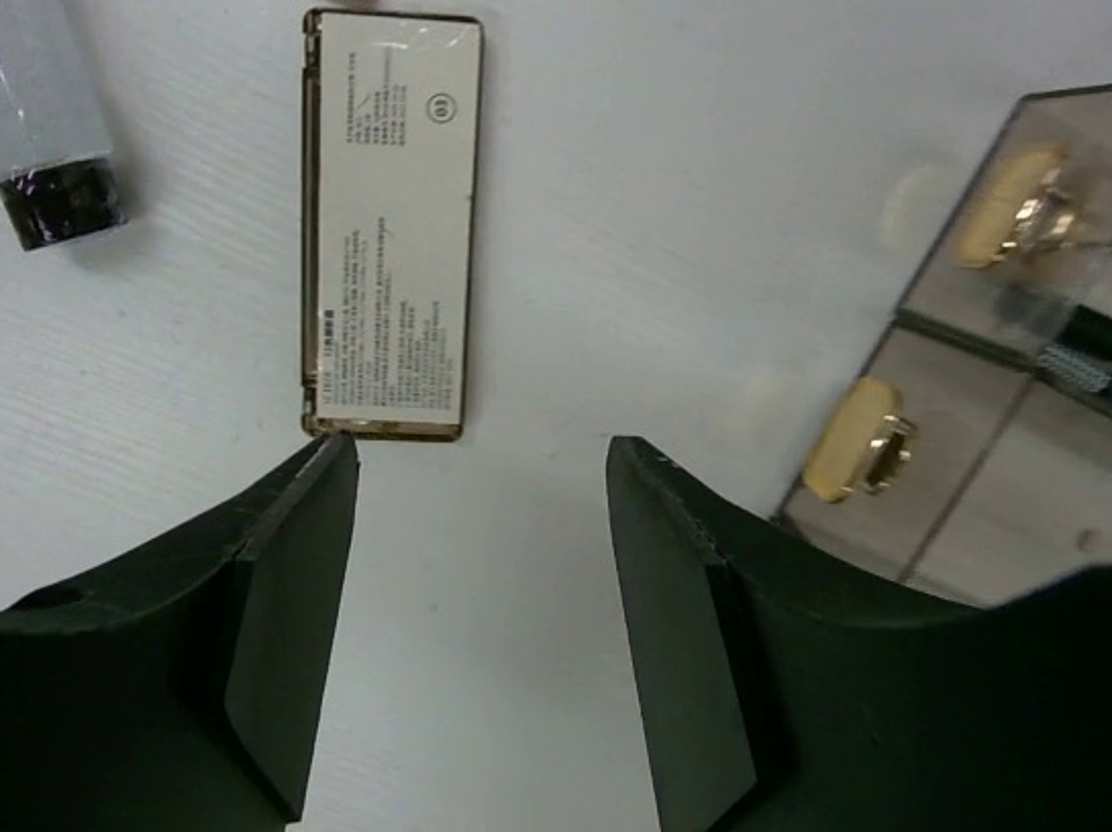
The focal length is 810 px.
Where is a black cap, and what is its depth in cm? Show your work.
Location: (58, 204)
Edges: (11, 217), (114, 186)
Size in pixels = √((114 − 11)² + (217 − 186)²) = 108 px
True size ≈ 2.8 cm
Depth = focal length × true size / size in pixels = 810 × 2.8 / 108 = 21.0 cm
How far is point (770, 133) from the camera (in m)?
0.249
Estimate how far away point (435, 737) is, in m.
0.295
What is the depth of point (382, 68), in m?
0.235
